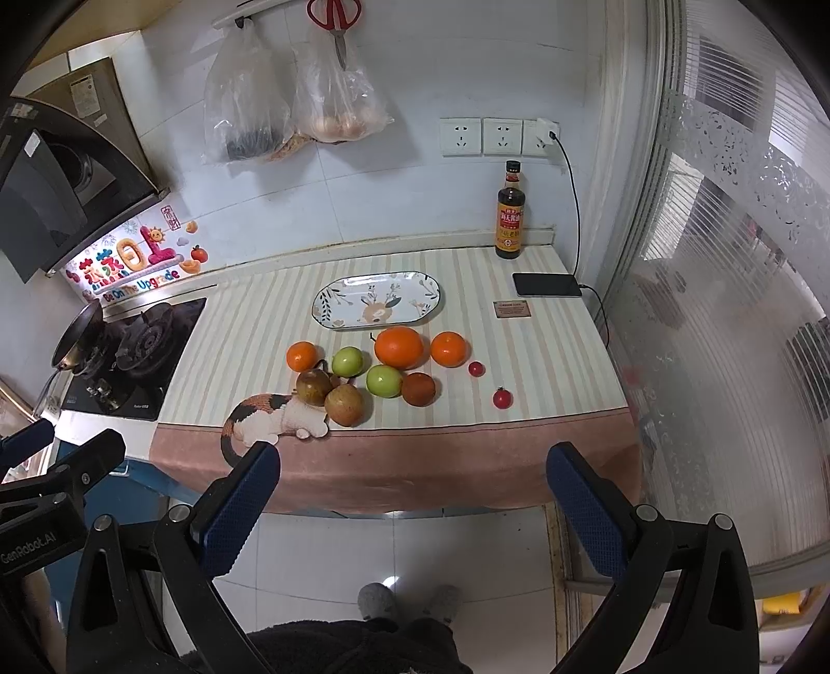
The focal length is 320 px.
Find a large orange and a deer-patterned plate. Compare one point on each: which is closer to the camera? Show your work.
Large orange: at (399, 347), depth: about 53.6 cm
Deer-patterned plate: at (393, 298), depth: about 68.1 cm
Comparison: 53.6 < 68.1
Answer: large orange
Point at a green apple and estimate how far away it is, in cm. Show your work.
Pixel: (384, 380)
Opposite edges: (366, 378), (401, 383)
Size in the image = sqrt((401 - 366)^2 + (383 - 378)^2) = 35 px
True size: about 5.8 cm
Depth = focal length * true size / size in the image = 320 * 5.8 / 35 = 53.0 cm
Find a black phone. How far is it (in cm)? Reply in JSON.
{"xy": [528, 284], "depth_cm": 66.9}
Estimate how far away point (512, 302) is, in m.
0.652
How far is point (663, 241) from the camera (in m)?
0.455
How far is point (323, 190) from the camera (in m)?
0.648
